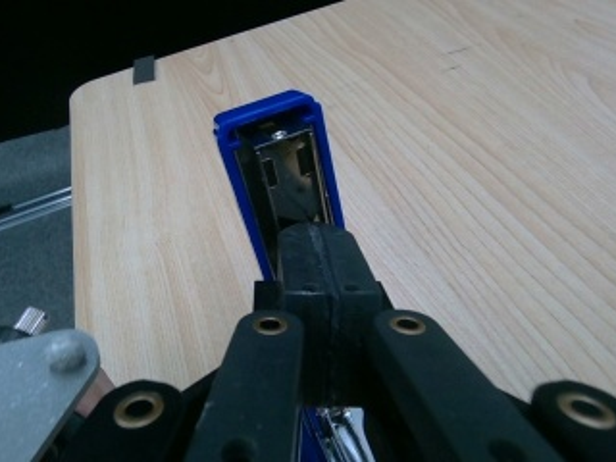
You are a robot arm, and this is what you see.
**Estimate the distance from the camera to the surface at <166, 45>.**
110.5 cm.

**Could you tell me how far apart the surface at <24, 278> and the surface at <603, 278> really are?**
121.4 cm.

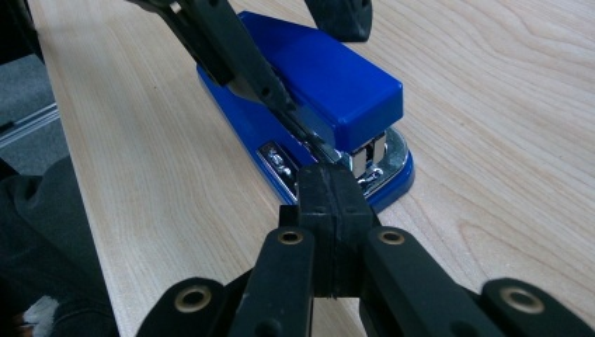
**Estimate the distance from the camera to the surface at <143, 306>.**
12.2 cm.

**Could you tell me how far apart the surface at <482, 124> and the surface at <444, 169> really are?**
3.2 cm.

